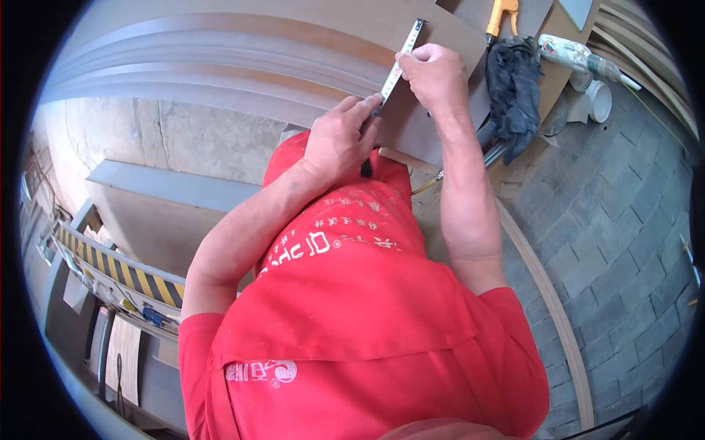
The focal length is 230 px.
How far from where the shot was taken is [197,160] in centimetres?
129.2

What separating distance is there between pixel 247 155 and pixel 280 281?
1382mm

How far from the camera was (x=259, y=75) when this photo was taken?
28.2 cm

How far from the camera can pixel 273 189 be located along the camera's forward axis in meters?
0.30

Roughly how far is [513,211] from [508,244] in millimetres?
298

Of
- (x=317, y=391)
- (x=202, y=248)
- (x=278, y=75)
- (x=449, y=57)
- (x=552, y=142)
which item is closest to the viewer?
(x=317, y=391)

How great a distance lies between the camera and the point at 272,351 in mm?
150

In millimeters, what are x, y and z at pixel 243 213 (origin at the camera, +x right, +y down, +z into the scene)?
(-166, -2, 276)

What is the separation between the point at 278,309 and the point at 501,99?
468 mm

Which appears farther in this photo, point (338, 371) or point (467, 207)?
point (467, 207)

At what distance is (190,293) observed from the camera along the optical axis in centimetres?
22.6

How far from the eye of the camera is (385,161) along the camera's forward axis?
0.47 m

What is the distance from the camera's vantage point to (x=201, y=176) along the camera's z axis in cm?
138.1

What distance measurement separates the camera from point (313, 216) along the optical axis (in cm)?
30.6

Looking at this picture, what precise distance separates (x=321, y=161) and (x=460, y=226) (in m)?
0.22

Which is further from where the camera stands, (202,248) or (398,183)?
(398,183)

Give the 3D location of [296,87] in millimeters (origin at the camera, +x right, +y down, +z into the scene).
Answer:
(-110, -204, 308)

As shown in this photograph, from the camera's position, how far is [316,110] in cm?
35.8

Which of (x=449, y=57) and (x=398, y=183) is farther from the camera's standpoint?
(x=398, y=183)

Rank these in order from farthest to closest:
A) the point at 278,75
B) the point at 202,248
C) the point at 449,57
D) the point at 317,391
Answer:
the point at 278,75 → the point at 202,248 → the point at 449,57 → the point at 317,391

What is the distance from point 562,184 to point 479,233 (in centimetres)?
171.0

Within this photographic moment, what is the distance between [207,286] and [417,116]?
0.45 m

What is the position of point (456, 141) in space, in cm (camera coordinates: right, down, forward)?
(11.3, -9.1, 25.4)
